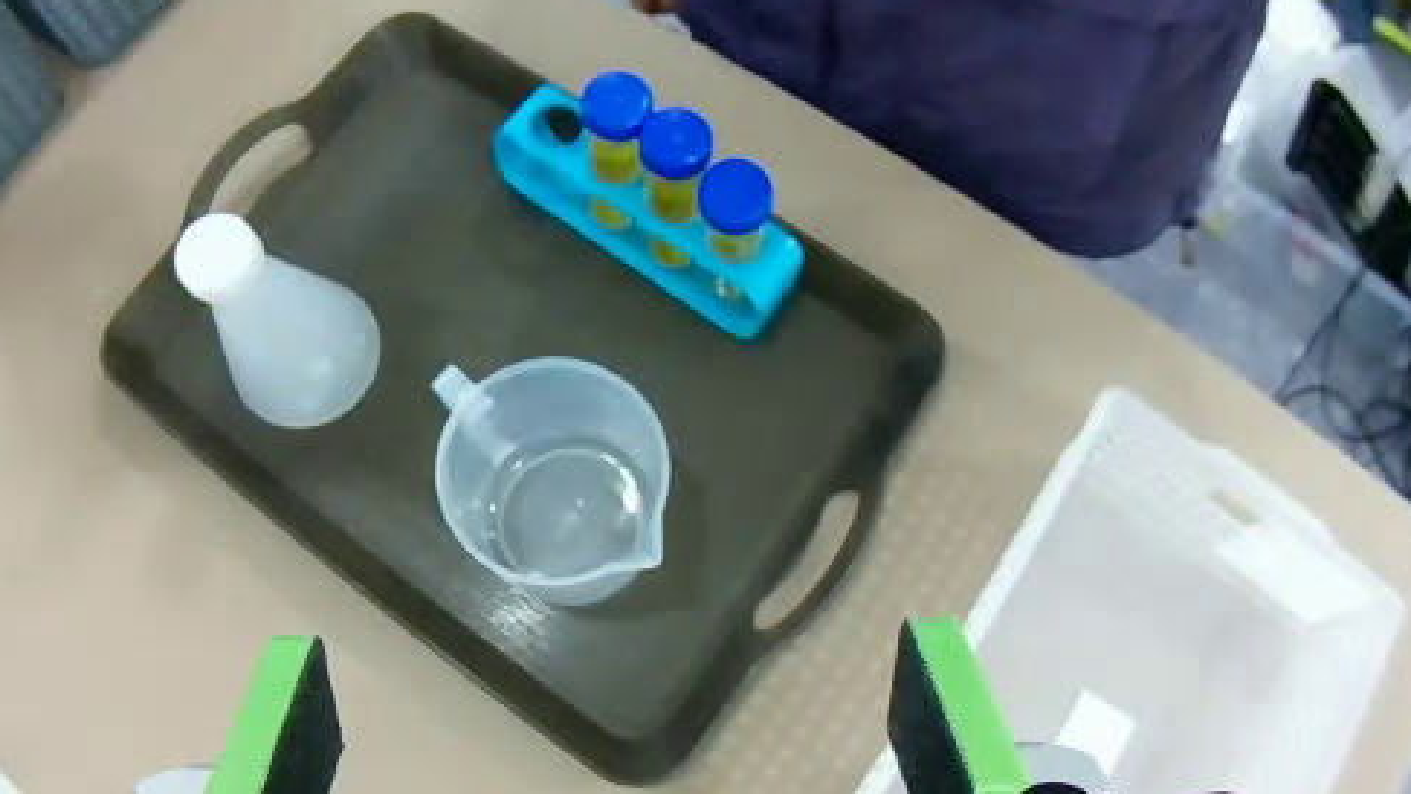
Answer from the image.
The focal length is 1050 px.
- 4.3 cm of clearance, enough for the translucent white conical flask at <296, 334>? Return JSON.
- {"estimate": false}
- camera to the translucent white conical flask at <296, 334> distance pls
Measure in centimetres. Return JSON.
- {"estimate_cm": 48.3}
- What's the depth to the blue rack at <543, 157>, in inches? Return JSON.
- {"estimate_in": 21.2}
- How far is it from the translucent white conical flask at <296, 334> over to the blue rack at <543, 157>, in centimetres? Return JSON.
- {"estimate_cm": 15.6}
